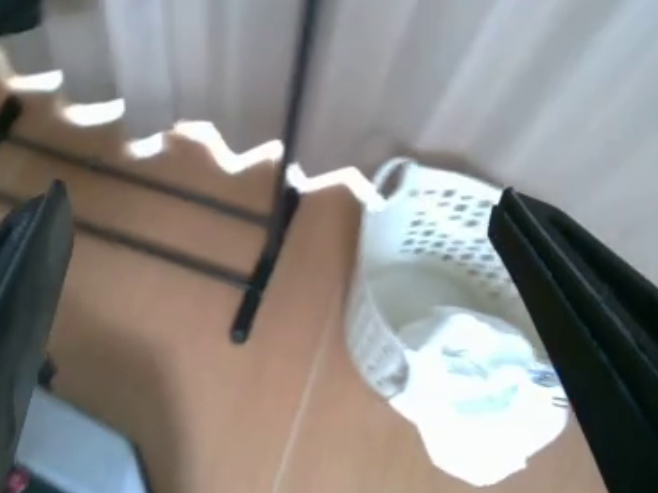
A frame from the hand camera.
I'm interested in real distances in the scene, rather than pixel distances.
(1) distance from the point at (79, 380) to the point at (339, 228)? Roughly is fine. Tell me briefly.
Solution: Estimated: 0.70 metres.
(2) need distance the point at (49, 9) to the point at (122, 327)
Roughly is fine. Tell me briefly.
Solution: roughly 0.71 metres
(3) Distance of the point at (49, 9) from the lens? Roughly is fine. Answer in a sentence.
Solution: Its depth is about 1.14 metres.
